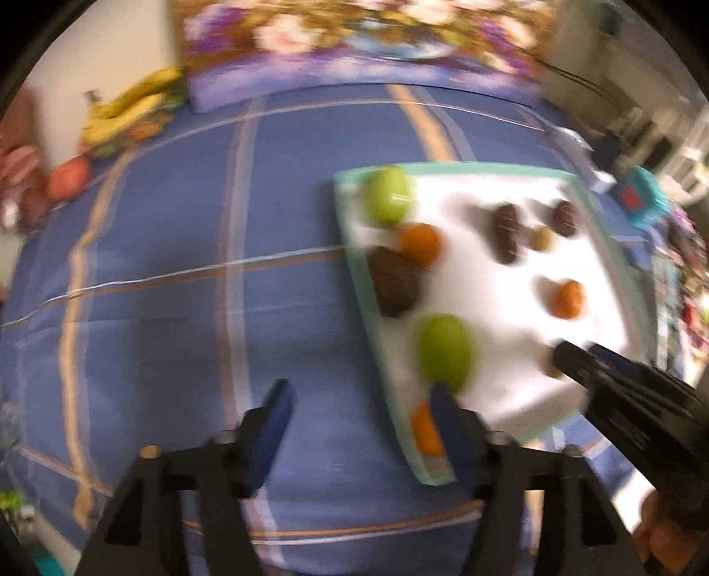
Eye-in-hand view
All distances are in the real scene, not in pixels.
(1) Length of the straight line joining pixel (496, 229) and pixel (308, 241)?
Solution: 0.149 m.
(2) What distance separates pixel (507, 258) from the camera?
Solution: 0.188 m.
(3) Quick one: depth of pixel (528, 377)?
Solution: 0.169 m.
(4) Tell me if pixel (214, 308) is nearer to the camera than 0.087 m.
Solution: No.
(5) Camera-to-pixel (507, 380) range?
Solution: 0.169 m.
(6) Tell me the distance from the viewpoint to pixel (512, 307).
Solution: 0.186 m.
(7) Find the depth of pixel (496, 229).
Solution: 0.188 m.
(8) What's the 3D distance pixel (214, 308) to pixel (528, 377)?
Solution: 0.240 m.
